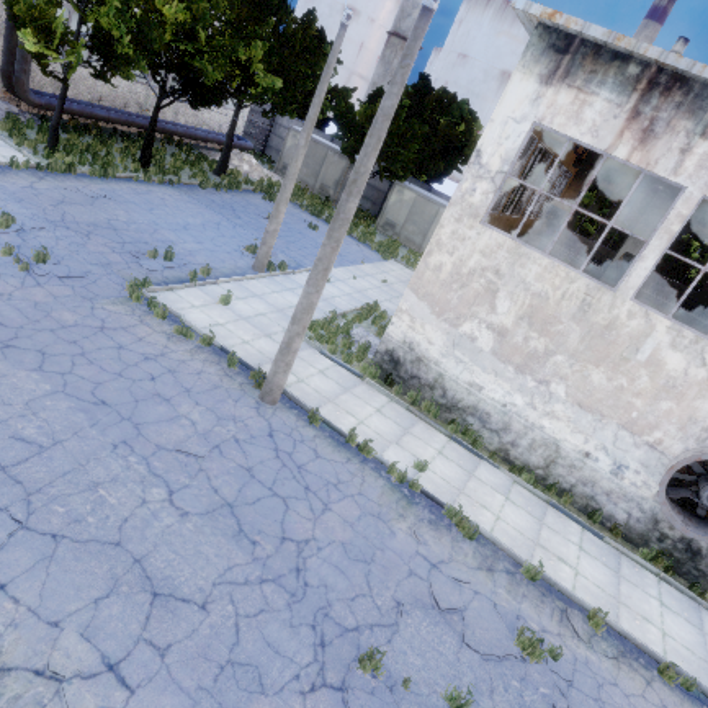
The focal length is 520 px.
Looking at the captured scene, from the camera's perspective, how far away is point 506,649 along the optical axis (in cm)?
886

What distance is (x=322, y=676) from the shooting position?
23.7 feet

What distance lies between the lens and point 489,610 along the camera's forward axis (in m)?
9.61

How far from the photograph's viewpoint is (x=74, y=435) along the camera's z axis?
9145 mm

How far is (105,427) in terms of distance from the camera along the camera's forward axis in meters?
9.62

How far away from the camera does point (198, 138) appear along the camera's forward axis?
33.0m

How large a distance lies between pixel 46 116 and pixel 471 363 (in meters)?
25.3

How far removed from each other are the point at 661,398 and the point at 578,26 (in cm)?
864

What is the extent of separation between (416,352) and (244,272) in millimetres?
7587

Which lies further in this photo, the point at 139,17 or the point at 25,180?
the point at 139,17

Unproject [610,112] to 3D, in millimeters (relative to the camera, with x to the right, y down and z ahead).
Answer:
(5787, -5450, 11982)

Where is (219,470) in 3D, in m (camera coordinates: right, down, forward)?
(-2.56, 2.22, 9.89)

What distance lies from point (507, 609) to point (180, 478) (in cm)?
652

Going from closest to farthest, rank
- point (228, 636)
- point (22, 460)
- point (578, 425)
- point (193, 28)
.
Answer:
point (228, 636), point (22, 460), point (578, 425), point (193, 28)

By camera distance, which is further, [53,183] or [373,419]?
[53,183]

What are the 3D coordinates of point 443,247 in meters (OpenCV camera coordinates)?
(2.44, -2.88, 14.33)

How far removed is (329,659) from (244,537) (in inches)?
93.3

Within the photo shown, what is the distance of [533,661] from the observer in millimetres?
8779

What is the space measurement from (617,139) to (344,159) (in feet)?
85.2

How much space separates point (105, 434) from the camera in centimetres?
948

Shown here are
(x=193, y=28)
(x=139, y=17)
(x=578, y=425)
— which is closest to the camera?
(x=578, y=425)

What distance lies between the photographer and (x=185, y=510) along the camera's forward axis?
8.72 m
